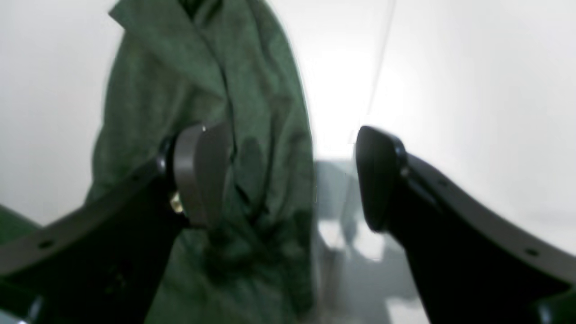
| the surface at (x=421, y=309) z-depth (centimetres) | 15 |
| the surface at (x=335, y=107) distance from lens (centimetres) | 15 |
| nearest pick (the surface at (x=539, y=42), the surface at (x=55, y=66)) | surface at (x=539, y=42) |
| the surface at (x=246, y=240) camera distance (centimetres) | 16 |
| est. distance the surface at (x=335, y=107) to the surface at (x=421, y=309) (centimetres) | 13 |
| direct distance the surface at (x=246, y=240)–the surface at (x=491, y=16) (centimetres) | 20 |
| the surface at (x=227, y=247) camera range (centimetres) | 16 |
